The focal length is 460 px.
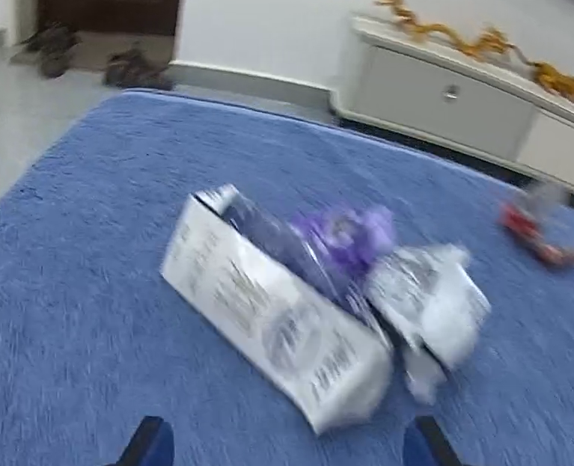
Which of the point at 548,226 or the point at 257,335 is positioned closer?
the point at 257,335

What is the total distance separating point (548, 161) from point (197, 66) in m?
1.309

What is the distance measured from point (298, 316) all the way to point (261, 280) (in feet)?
0.085

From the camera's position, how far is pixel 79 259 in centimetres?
26.6

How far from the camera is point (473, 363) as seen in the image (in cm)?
26.6

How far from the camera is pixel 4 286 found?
0.235m

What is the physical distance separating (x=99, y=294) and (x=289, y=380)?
0.396 ft

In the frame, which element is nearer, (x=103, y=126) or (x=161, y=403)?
(x=161, y=403)

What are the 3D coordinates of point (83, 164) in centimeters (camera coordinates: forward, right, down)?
(34.1, -16.1, -5.9)

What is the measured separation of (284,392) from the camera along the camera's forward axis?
225mm

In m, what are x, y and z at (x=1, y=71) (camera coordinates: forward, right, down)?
(1.651, -1.234, -0.758)

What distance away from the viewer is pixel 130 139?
382mm

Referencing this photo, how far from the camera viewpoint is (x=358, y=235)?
0.265m

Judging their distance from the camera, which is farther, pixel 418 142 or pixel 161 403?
pixel 418 142

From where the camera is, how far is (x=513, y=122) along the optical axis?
4.484 ft

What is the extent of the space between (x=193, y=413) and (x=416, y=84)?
1.320m

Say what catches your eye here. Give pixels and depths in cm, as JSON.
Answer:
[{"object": "carton", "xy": [274, 316], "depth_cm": 21.7}]

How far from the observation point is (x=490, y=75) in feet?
4.208
